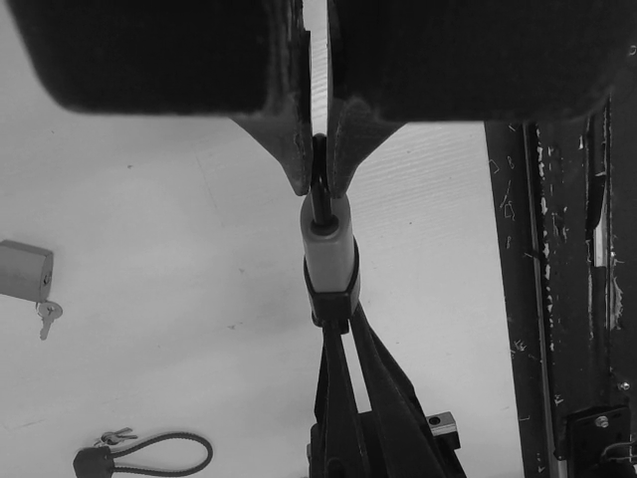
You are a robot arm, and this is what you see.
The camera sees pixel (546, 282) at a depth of 0.386 m.
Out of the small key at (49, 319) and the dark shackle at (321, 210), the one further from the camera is the small key.
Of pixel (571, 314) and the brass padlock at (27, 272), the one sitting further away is pixel (571, 314).
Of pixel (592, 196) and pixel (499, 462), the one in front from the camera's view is pixel (592, 196).
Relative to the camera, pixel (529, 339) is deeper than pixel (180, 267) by 0.067 m.
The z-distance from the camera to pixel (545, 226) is 0.362 m.
